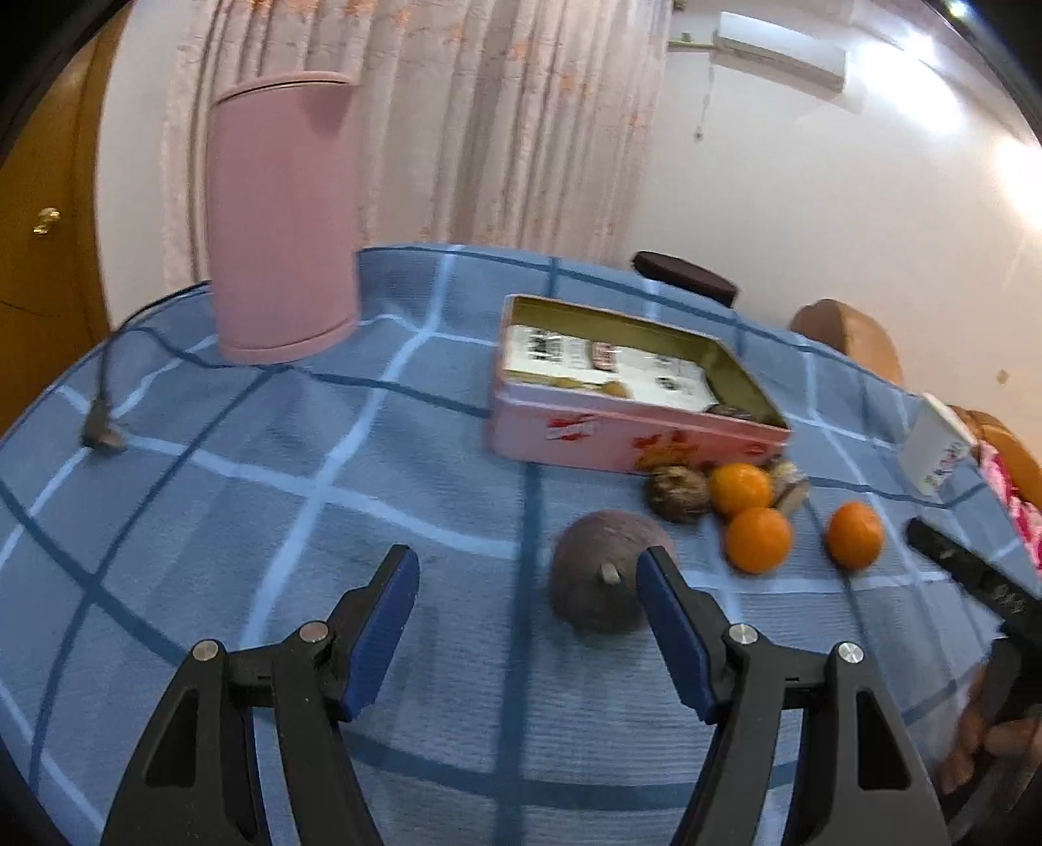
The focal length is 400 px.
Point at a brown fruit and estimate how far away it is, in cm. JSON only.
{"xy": [677, 492], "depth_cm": 20.1}
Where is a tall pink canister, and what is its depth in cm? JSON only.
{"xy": [282, 215], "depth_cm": 20.7}
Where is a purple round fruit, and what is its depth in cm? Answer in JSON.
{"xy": [602, 589], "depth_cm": 13.1}
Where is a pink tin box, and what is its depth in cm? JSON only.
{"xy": [624, 429], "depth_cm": 21.6}
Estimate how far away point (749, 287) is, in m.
2.098
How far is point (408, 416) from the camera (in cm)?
23.8
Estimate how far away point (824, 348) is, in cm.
39.1
